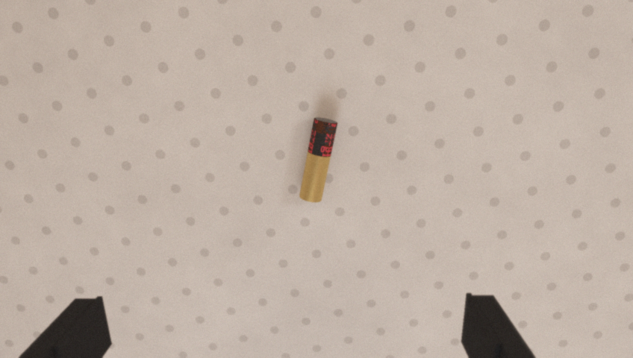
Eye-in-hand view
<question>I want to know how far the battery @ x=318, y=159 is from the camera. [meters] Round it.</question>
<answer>About 0.25 m.</answer>
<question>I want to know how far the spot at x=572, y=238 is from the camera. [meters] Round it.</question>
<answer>About 0.27 m.</answer>
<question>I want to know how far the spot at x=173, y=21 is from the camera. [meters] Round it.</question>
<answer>About 0.24 m.</answer>
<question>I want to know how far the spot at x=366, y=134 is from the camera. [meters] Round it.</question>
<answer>About 0.26 m.</answer>
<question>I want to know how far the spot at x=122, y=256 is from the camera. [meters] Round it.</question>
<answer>About 0.29 m.</answer>
